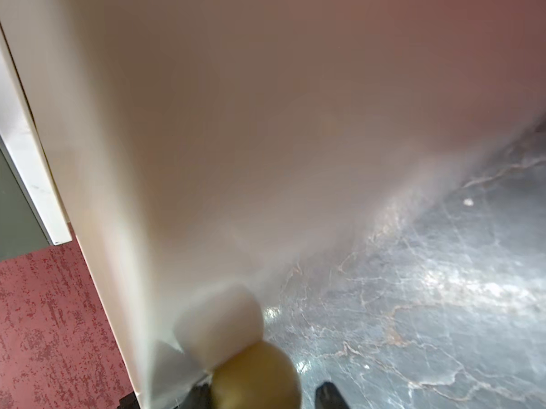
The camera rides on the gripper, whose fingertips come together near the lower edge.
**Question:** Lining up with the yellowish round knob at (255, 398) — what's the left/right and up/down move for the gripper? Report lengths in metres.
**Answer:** 0.001 to the left; 0.009 up

